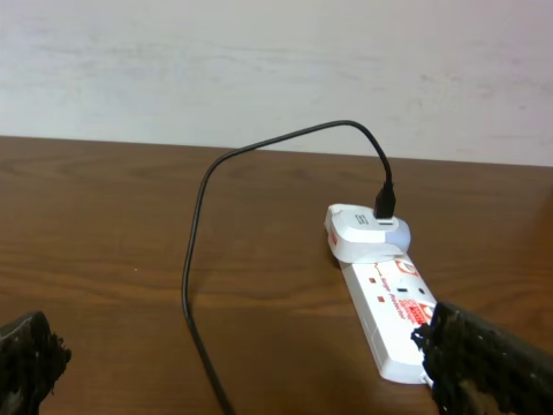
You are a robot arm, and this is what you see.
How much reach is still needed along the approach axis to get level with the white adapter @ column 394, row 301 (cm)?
16.9 cm

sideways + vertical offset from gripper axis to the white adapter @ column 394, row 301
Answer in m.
right: 0.130 m; down: 0.123 m

